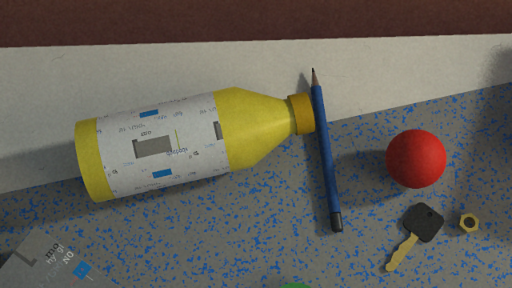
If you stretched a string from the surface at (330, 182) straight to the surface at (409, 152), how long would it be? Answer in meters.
0.062

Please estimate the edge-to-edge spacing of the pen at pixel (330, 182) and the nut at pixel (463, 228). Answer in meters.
0.082

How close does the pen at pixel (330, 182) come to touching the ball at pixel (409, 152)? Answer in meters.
0.038

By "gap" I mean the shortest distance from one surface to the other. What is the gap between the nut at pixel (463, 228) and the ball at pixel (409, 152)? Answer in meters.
0.030

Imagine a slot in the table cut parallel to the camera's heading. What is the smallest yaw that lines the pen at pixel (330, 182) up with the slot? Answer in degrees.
2

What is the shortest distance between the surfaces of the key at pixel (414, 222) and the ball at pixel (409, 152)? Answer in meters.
0.012

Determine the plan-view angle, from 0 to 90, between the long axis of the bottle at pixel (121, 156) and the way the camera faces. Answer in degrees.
80

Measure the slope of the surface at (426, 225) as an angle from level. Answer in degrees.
0

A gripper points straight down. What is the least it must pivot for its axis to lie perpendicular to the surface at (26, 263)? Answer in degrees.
0

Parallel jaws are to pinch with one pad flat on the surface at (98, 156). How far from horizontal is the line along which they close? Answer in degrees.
70

